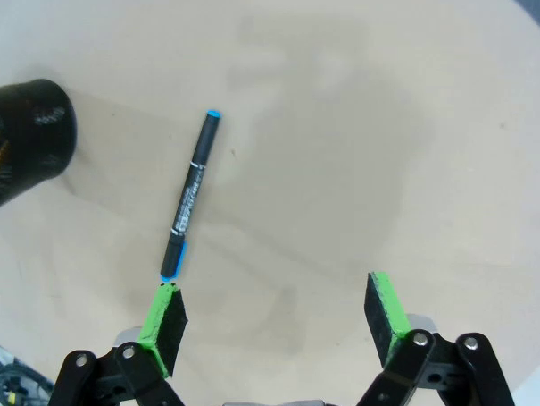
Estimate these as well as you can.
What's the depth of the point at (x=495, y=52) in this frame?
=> Approximately 175mm.
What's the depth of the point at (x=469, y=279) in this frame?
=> Approximately 238mm.
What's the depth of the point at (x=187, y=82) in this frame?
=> Approximately 196mm.
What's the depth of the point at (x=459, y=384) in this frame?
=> Approximately 80mm.
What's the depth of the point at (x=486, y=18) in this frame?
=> Approximately 167mm.
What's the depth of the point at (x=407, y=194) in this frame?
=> Approximately 216mm.
